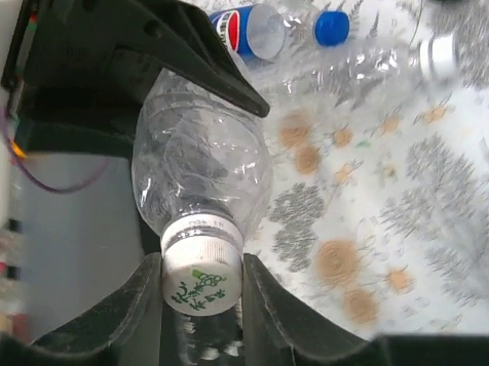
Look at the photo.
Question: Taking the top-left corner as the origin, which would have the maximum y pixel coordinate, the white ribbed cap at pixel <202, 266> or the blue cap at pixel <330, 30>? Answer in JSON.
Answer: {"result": "the white ribbed cap"}

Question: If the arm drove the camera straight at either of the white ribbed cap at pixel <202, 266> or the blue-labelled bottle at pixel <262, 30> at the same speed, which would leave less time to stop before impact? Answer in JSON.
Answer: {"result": "the white ribbed cap"}

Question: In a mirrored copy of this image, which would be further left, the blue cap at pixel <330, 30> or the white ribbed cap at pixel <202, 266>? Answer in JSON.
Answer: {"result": "the blue cap"}

